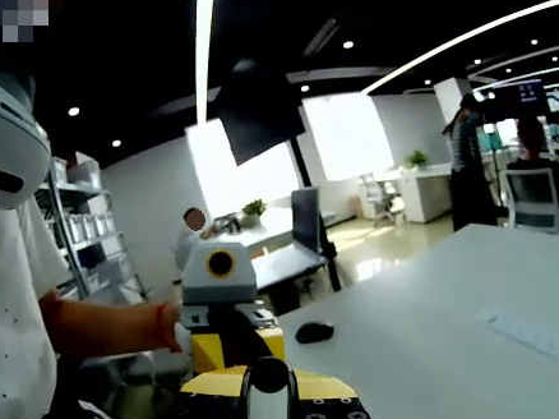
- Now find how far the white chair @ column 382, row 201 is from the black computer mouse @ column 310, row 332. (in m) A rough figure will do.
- 3.99 meters
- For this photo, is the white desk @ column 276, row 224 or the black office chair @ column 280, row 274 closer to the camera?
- the black office chair
